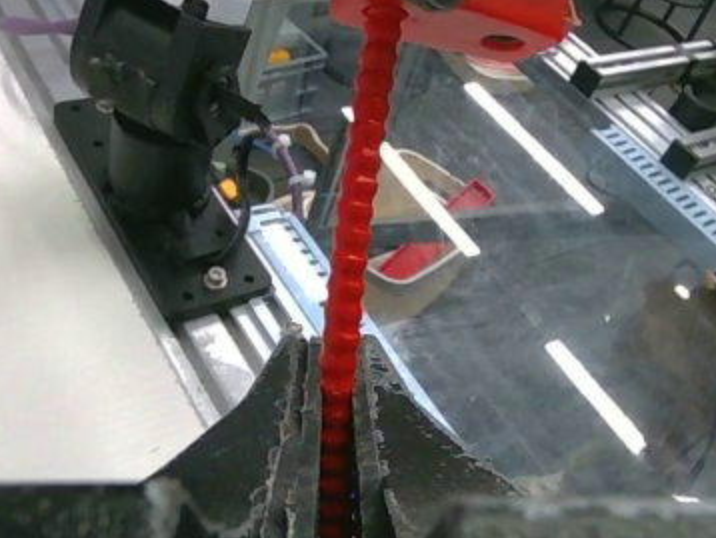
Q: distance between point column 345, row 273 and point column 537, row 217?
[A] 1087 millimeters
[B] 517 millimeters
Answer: [B] 517 millimeters
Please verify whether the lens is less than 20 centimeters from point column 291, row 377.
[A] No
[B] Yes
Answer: [B] Yes
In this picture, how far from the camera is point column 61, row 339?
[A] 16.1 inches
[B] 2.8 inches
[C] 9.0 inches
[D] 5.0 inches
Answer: [A] 16.1 inches
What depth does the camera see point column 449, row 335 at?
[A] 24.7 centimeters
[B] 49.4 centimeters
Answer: [B] 49.4 centimeters
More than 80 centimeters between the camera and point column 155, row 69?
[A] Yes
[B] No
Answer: [B] No
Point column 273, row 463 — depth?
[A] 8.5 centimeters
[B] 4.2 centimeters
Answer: [A] 8.5 centimeters
